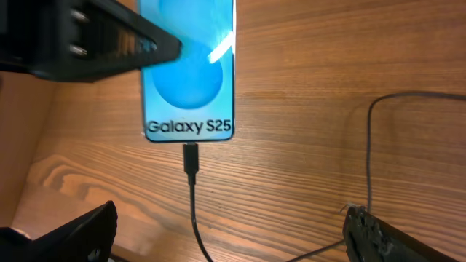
(1) Which way should I jog the tool to line it up with the phone, left or right? Format: JSON
Solution: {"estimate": "left"}
(2) To aim at the phone, must I shift up or down in what my camera sees? Format: JSON
Solution: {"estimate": "up"}
(3) How far does the arm still need to advance before the fingertips are even with the phone? In cm, please. Format: JSON
Solution: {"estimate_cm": 10.0}
